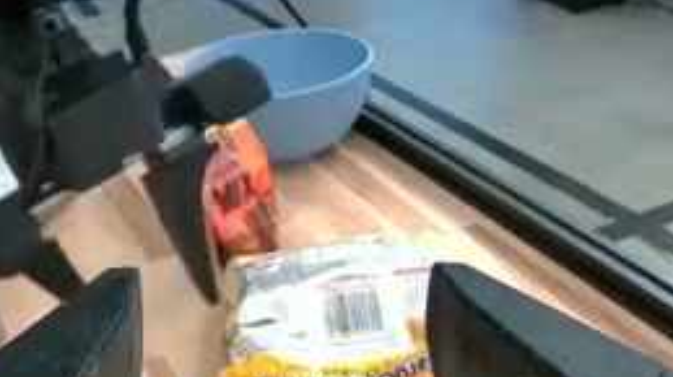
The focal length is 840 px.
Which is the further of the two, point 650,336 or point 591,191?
point 591,191

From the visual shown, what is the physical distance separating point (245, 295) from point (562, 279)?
0.183 meters

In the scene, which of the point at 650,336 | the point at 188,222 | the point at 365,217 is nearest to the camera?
the point at 188,222

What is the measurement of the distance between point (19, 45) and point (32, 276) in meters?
0.100

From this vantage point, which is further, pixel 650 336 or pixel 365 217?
pixel 365 217

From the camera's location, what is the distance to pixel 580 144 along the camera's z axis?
259.1 centimetres

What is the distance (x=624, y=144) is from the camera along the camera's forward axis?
257.0 centimetres

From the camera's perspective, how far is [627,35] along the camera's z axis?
3345 millimetres

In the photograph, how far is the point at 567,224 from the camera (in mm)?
520

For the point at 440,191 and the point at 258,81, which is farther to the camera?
the point at 440,191

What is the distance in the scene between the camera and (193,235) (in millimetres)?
402

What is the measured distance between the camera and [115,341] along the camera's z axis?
83 mm

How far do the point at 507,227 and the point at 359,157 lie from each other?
0.485ft

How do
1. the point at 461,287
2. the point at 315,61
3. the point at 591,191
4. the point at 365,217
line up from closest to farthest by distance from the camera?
the point at 461,287 < the point at 365,217 < the point at 315,61 < the point at 591,191

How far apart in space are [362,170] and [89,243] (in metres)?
0.206

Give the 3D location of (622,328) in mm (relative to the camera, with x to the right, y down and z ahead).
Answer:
(144, 72, 458)

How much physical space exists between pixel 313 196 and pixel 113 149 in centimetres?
28.2

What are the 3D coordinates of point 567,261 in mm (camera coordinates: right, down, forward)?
(130, 41, 508)

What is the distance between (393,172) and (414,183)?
0.069 feet

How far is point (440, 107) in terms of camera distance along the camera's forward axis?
290.0cm

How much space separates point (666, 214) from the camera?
2.216 m

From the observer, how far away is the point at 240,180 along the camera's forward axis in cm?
52.4

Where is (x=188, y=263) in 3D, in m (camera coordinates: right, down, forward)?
(-0.073, 0.037, 0.409)
